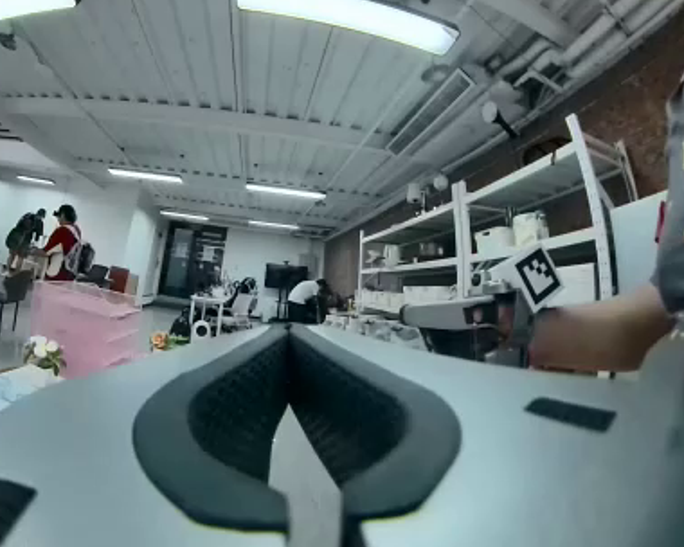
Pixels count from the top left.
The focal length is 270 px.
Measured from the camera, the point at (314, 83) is 1.94 meters away.
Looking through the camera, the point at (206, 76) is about 1.74 meters away.
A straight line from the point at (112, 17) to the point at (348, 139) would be 2.44 meters long.
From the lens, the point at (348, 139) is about 2.63 meters away.
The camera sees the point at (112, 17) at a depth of 0.91 meters.
